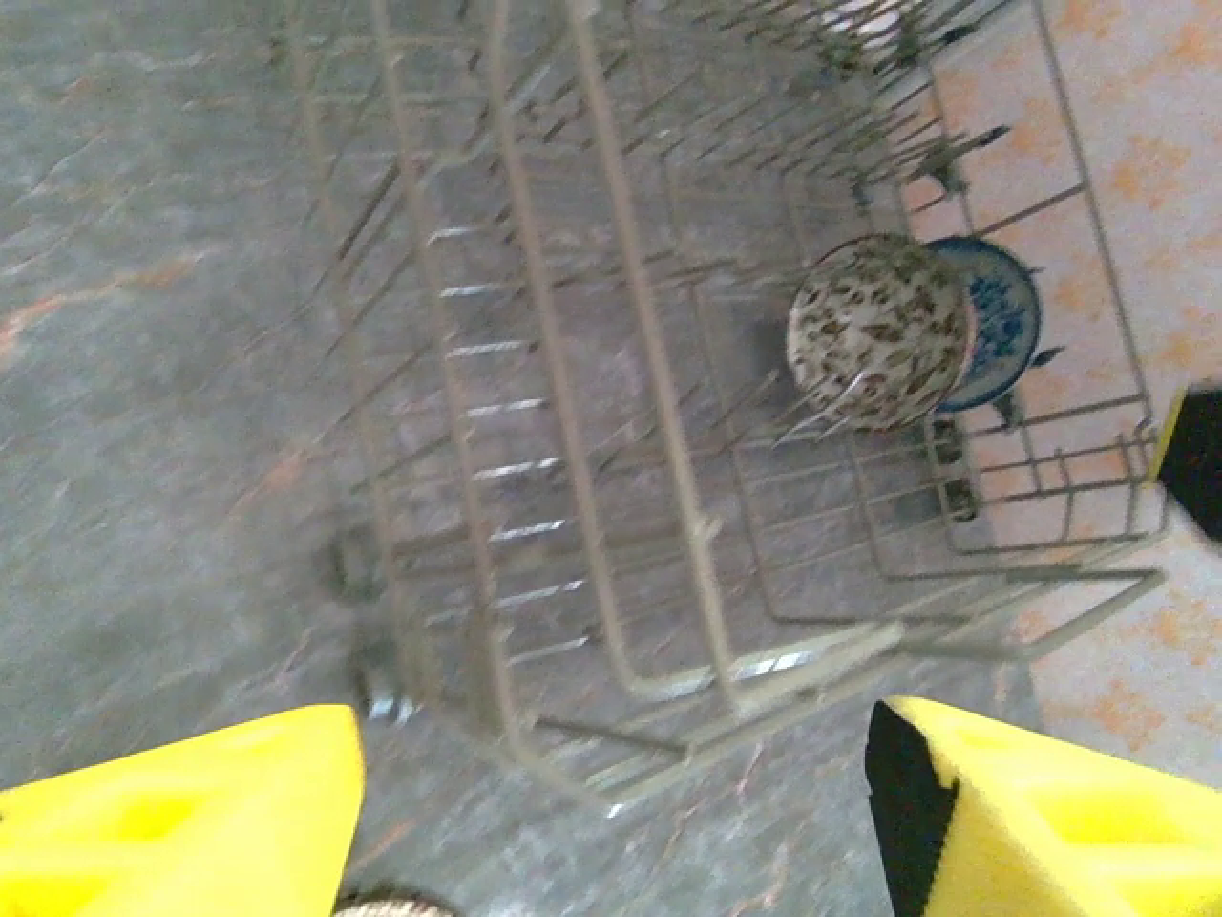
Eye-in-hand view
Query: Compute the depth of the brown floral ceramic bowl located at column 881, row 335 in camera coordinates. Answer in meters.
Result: Approx. 0.481 meters.
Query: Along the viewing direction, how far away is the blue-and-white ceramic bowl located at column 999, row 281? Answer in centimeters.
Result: Approx. 49.2 centimeters.
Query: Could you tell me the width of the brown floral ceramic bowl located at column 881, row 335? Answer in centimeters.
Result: Approx. 11.1 centimeters.
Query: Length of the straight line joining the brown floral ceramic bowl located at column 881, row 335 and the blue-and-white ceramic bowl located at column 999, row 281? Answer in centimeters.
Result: Approx. 9.2 centimeters.
